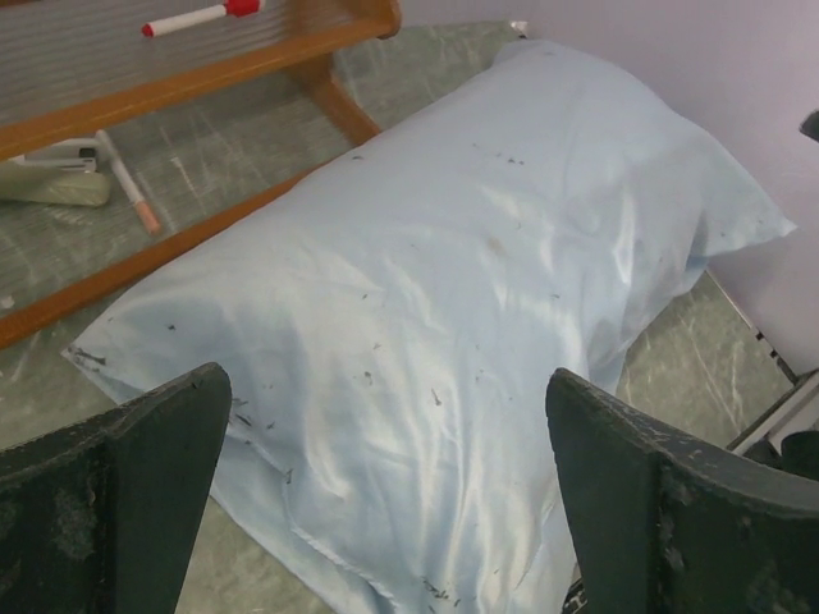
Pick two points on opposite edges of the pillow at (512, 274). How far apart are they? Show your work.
Real size ≈ 56.9 cm
Edge pixels: (256, 538), (672, 111)
Apparent size = √((672 - 256)² + (538 - 111)²) = 596 px
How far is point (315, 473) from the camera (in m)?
0.356
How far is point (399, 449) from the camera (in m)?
0.357
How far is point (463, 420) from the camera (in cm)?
36.8
